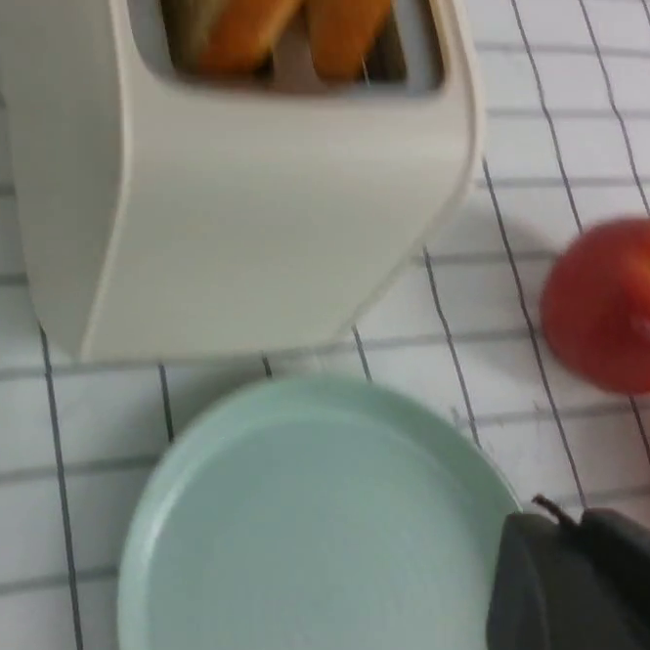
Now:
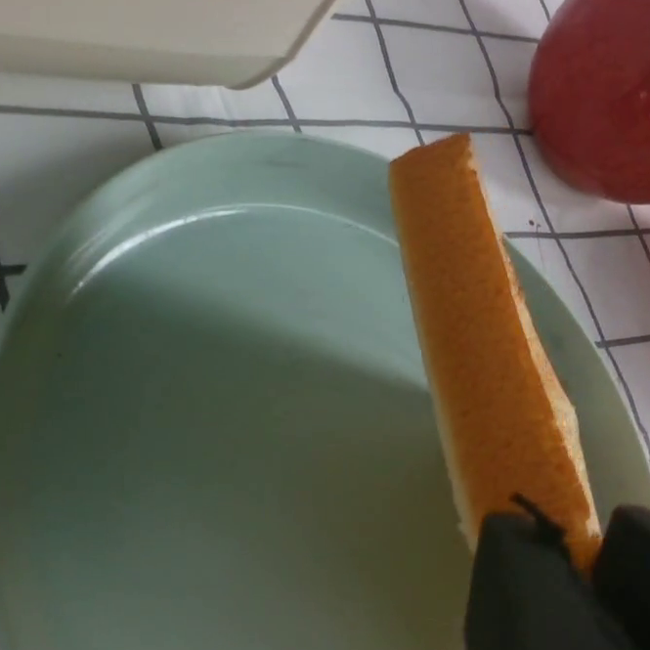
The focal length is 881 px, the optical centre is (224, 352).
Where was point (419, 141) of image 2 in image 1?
[451, 351]
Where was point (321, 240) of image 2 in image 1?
[362, 433]
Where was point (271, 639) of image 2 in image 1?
out of view
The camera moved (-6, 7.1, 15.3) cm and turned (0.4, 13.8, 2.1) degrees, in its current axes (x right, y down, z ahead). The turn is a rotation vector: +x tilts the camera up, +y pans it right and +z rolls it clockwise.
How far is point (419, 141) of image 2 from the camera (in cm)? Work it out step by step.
Match in image 1: (451, 351)
Lens distortion: small
With the camera's turn undone = (451, 351) rotated by (-0.4, -13.8, -2.1) degrees = (234, 353)
Shift in y = 353 - 141 = 212 px
Pixels from centre = 353 - 352 = 1 px
Depth = (focal length * move down - pixels from centre * move ahead) / shift = (881 * 7.1 - 1 * 15.3) / 212 = (6255.1 - 15.3) / 212 = 6239.8 / 212 = 29.4 cm
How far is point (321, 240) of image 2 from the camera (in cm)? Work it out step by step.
Match in image 1: (362, 433)
Lens distortion: small
With the camera's turn undone = (362, 433) rotated by (-0.4, -13.8, -2.1) degrees = (152, 437)
Shift in y = 437 - 240 = 197 px
Pixels from centre = 437 - 352 = 85 px
Depth = (focal length * move down - pixels from centre * move ahead) / shift = (881 * 7.1 - 85 * 15.3) / 197 = (6255.1 - 1300.5) / 197 = 4954.6 / 197 = 25.2 cm
